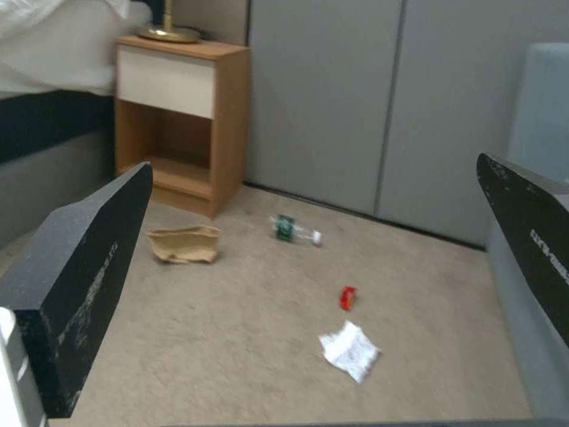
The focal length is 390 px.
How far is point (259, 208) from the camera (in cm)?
150.7
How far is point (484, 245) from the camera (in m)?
1.415
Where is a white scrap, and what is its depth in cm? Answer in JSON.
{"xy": [350, 350], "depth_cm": 93.7}
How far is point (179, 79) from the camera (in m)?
1.325
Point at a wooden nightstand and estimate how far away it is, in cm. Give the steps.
Location: (181, 93)
Endpoints: (115, 125), (247, 129)
Size in pixels = √((247 - 115)² + (129 - 125)²) = 132 px
Physical size ≈ 49.6 cm
Distance from the camera = focal length · physical size / size in pixels = 390 · 49.6 / 132 = 146.5 cm
